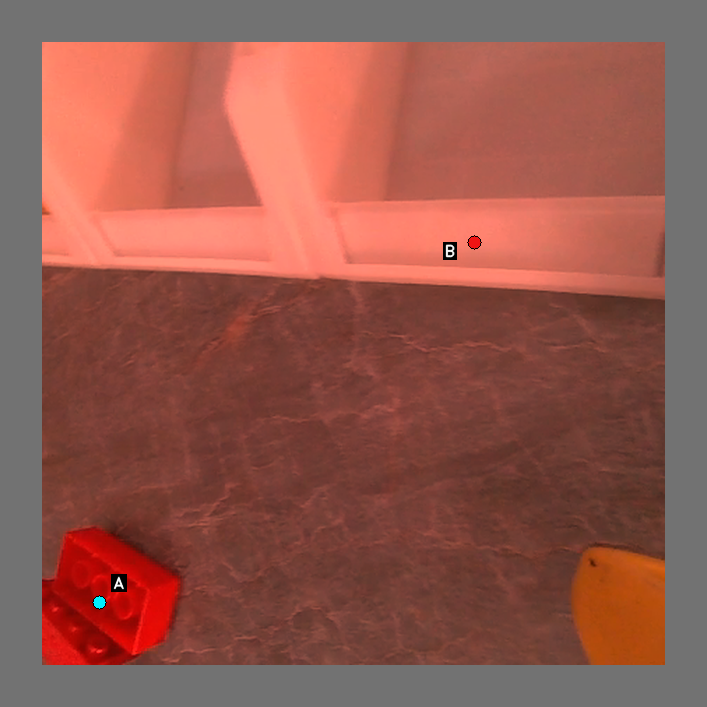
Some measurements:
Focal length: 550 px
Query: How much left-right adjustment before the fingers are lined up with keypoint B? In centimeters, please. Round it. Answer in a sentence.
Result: I'd say 5 cm to the right.
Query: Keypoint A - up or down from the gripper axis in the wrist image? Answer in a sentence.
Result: It's down.
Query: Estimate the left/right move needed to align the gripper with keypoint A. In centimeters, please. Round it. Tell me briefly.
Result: Roughly 9 cm to the left.
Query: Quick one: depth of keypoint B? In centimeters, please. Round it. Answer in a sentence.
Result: It's about 16 cm away.
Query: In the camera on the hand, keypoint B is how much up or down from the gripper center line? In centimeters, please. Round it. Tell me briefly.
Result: About 4 cm up.
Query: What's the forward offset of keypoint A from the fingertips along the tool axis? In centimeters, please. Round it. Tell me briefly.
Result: Roughly 11 cm.
